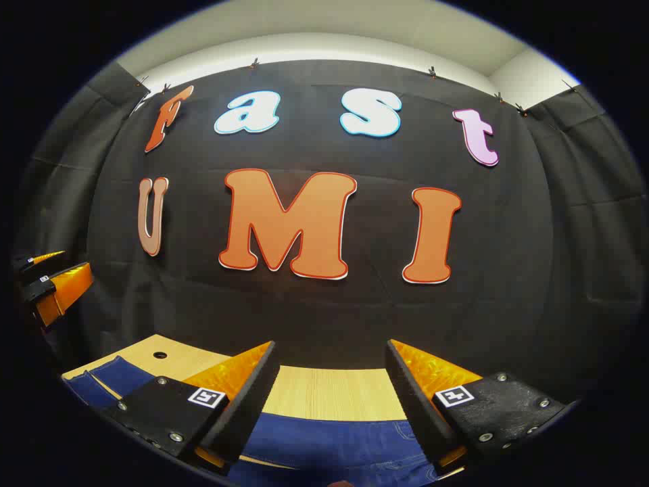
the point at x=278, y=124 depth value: 57.1 centimetres.
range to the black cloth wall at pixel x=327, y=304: 57.7 centimetres.
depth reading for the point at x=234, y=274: 56.7 centimetres.
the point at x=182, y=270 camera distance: 56.7 centimetres.
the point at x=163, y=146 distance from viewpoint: 54.9 centimetres.
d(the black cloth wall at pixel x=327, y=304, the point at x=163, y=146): 85.2 centimetres.
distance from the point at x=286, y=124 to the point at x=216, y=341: 82.3 centimetres.
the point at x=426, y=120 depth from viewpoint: 57.0 centimetres.
